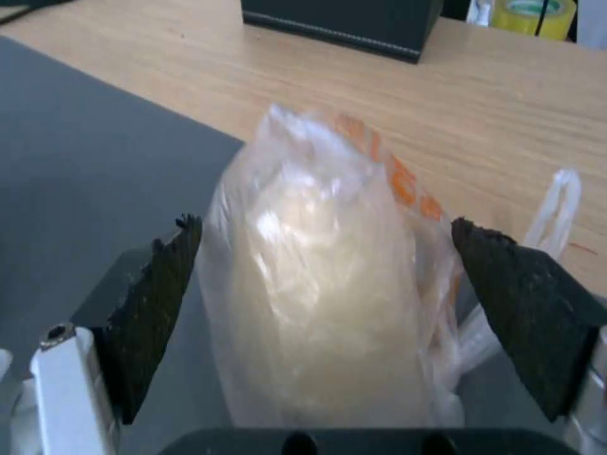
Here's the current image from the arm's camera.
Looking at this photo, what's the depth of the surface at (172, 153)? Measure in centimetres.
approx. 21.4 centimetres

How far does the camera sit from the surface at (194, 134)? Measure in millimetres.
approx. 224 millimetres

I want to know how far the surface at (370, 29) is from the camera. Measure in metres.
approx. 0.300 metres

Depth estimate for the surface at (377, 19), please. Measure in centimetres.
approx. 29.3 centimetres

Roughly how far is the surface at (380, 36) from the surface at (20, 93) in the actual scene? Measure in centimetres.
approx. 32.0 centimetres

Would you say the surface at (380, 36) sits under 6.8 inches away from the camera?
no

